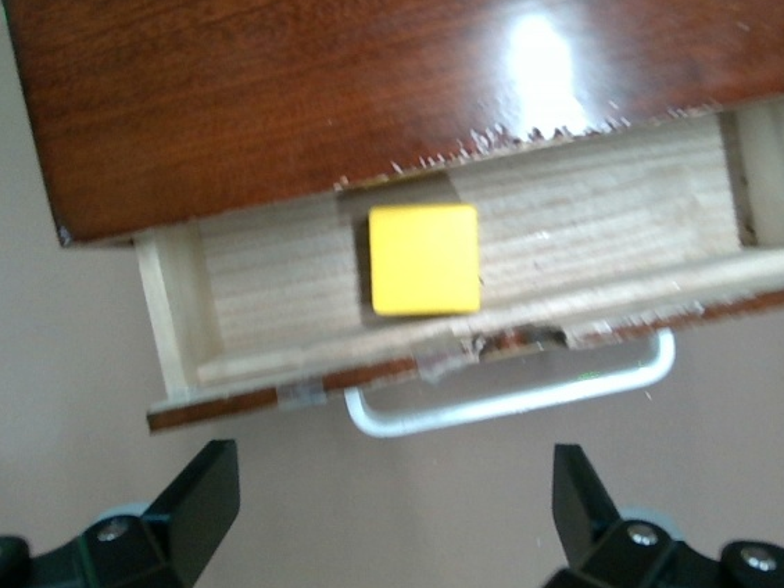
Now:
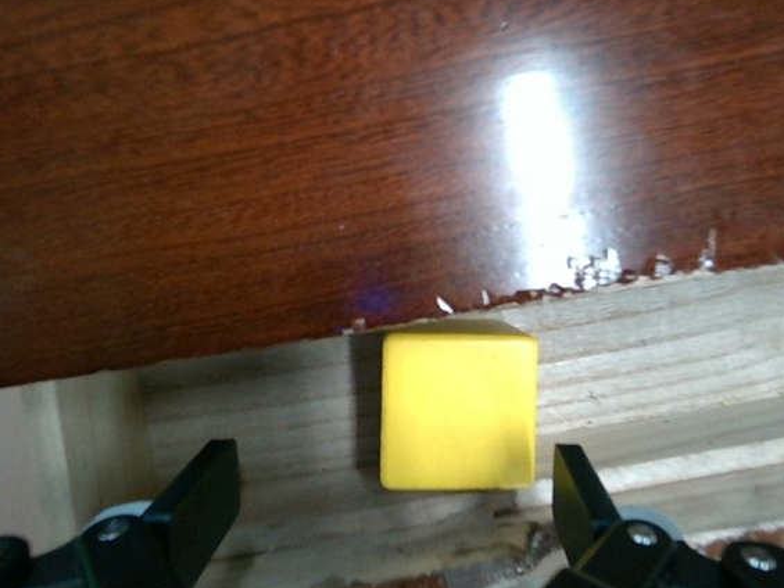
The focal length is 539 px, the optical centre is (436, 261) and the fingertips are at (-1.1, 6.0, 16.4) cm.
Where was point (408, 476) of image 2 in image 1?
[391, 303]
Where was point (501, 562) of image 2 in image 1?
[453, 350]
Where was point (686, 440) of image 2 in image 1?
[597, 282]
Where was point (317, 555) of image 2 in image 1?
[333, 360]
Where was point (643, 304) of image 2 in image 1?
[571, 193]
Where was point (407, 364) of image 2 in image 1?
[386, 227]
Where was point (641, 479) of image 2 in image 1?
[561, 306]
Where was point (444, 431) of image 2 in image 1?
[414, 272]
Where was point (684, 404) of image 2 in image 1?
[609, 270]
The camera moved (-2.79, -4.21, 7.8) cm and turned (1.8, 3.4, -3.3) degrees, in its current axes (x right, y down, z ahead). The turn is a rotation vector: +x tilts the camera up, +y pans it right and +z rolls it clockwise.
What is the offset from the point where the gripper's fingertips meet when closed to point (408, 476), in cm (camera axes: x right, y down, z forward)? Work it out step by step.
Same point in image 1: (391, 303)
Lens distortion: small
Without the rotation = (391, 303) rotated by (-1.8, -3.4, 3.3) degrees = (356, 317)
Shift in y = 317 − 476 = -159 px
Pixels from centre = 317 − 261 = 56 px
Depth = (focal length × move down − pixels from centre × move ahead) ÷ shift = (539 × (-4.21) − 56 × 7.8) ÷ (-159) = (-2269.19 − 436.8) ÷ (-159) = -2705.99 ÷ (-159) = 17.0 cm
Right of the camera = (x − centre x) × depth ÷ focal length = (408 − 436) × 17.0 ÷ 539 = -0.9 cm
Down from the camera = (y − centre y) × depth ÷ focal length = (476 − 261) × 17.0 ÷ 539 = 6.8 cm
Offset = (right, down, depth) − fingertips = (-0.9, 6.8, 17.0) − (-1.1, 6.0, 16.4) = (0.2, 0.8, 0.6) cm
Is that point where the fingertips would close? maybe
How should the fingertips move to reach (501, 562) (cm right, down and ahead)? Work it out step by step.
Same point in image 1: (453, 350)
Lens distortion: small
Without the rotation = (453, 350) rotated by (-1.8, -3.4, 3.3) degrees = (415, 367)
Shift in y = 367 − 562 = -195 px
Pixels from centre = 367 − 261 = 106 px
Depth = (focal length × move down − pixels from centre × move ahead) ÷ shift = (539 × (-4.21) − 106 × 7.8) ÷ (-195) = (-2269.19 − 826.8) ÷ (-195) = -3095.99 ÷ (-195) = 15.9 cm
Right of the camera = (x − centre x) × depth ÷ focal length = (501 − 436) × 15.9 ÷ 539 = 1.9 cm
Down from the camera = (y − centre y) × depth ÷ focal length = (562 − 261) × 15.9 ÷ 539 = 8.9 cm
Offset = (right, down, depth) − fingertips = (1.9, 8.9, 15.9) − (-1.1, 6.0, 16.4) = (3.0, 2.9, -0.5) cm
Is that point where the fingertips would close? no
